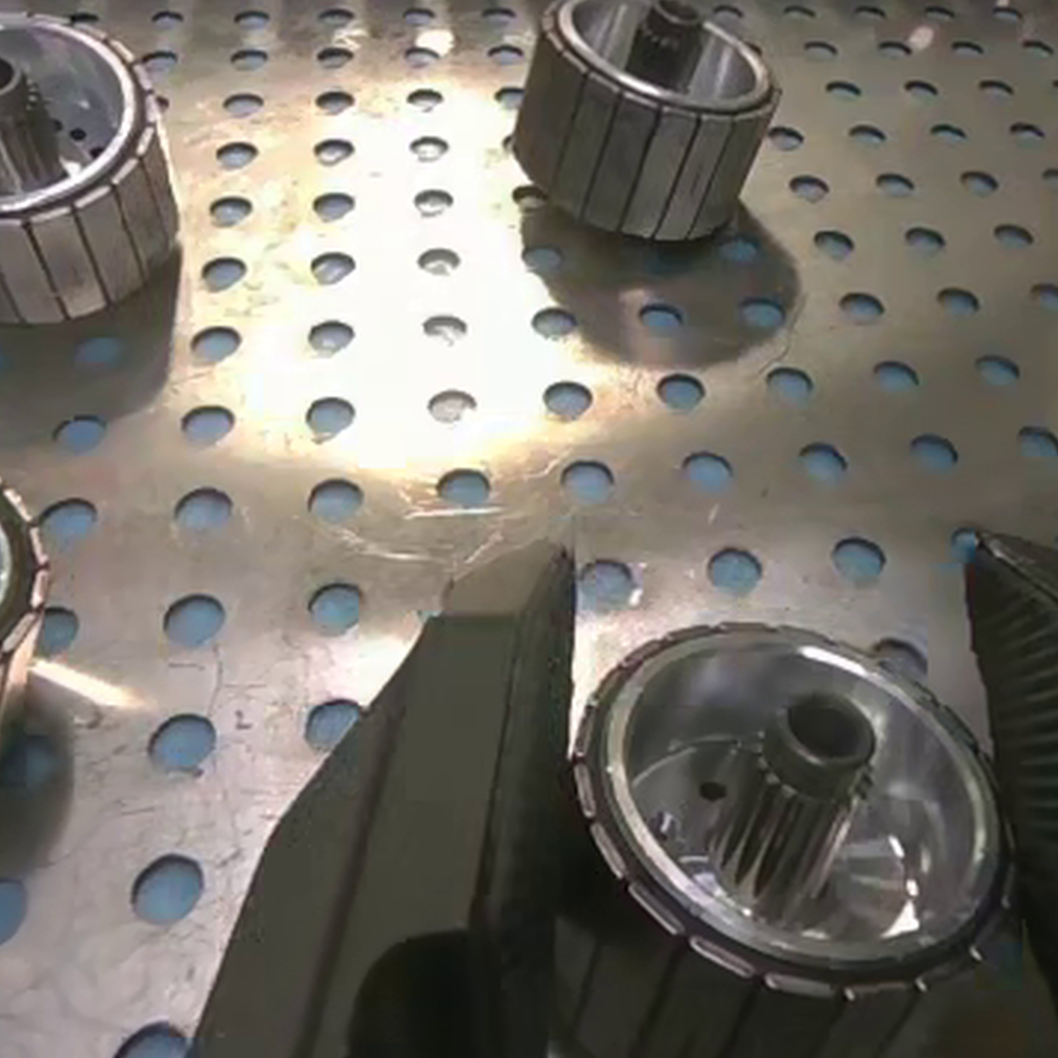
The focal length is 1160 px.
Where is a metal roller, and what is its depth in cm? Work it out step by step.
Location: (647, 111)
Edges: (528, 86), (761, 146)
Apparent size = √((761 - 528)² + (146 - 86)²) = 241 px
Actual size ≈ 3.4 cm
Distance = focal length × actual size / apparent size = 1160 × 3.4 / 241 = 16.4 cm
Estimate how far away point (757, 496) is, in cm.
14.5
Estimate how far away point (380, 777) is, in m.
0.08
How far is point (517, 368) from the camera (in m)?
0.16
